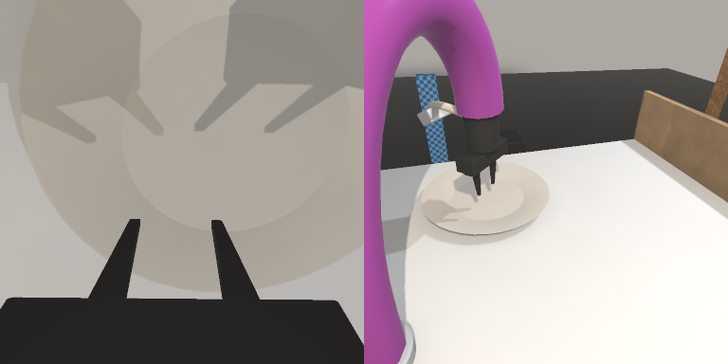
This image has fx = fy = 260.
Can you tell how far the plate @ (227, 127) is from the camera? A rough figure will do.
~174 millimeters
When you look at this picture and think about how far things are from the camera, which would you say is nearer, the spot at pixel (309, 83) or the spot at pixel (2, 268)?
the spot at pixel (309, 83)
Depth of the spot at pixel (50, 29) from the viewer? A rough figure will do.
~134 millimeters
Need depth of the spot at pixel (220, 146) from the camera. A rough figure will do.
~180 millimeters
